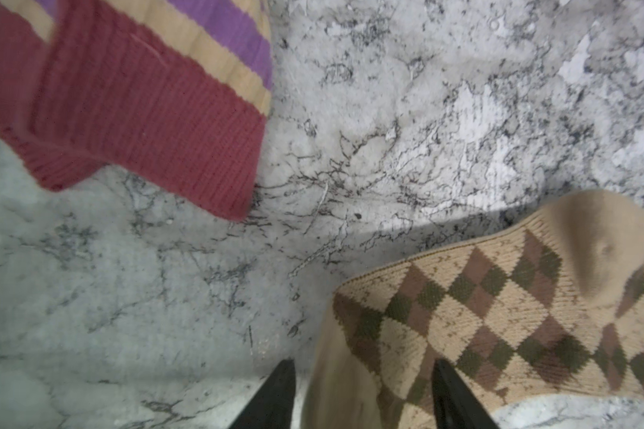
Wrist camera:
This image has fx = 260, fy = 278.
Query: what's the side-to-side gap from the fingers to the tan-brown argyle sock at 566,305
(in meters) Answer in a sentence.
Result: The side-to-side move that centers the gripper on the tan-brown argyle sock at 566,305 is 0.097 meters to the right.
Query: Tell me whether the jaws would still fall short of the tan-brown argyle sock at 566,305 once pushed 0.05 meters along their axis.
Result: No.
